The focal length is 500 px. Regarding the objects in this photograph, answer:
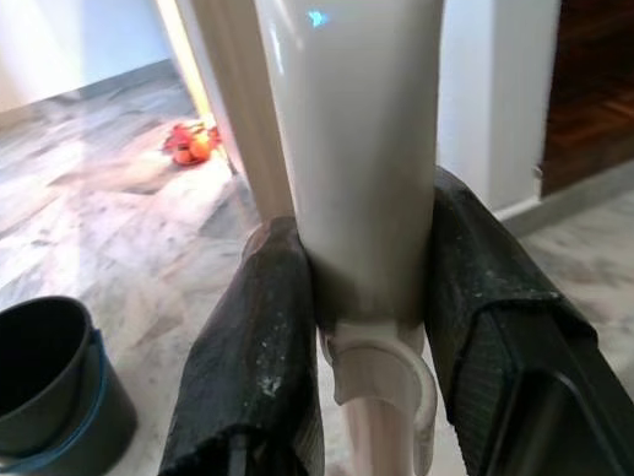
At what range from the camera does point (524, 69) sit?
99.0cm

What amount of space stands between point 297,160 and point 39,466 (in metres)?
1.01

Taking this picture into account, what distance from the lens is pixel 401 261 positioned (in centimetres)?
7.4

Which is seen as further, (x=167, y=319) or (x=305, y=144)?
(x=167, y=319)

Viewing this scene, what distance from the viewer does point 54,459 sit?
85.5 centimetres

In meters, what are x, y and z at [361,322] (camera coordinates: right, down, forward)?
(0.007, 0.013, 0.079)

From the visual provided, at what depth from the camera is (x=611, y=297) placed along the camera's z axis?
1.05 metres

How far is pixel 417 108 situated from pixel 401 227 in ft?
0.06

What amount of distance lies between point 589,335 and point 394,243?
0.05m

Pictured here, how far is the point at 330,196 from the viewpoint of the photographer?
2.71 inches

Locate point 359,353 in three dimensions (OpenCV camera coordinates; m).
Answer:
(0.007, 0.018, 0.078)

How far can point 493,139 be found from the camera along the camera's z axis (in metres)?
1.06

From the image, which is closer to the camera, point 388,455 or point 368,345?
point 368,345

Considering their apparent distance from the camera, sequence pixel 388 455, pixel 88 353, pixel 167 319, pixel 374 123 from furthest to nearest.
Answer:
1. pixel 167 319
2. pixel 88 353
3. pixel 388 455
4. pixel 374 123

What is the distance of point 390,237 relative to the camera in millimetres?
71

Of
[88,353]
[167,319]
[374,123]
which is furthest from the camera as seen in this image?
[167,319]

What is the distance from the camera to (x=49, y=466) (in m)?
0.88

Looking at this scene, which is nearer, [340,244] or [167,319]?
[340,244]

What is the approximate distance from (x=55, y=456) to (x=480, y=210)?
0.99 m

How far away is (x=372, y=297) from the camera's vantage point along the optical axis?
0.08 m

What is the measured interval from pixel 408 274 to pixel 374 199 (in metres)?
0.01

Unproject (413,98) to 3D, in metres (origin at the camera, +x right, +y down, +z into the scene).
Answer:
(0.012, -0.017, 0.062)

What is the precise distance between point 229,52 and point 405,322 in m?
1.25
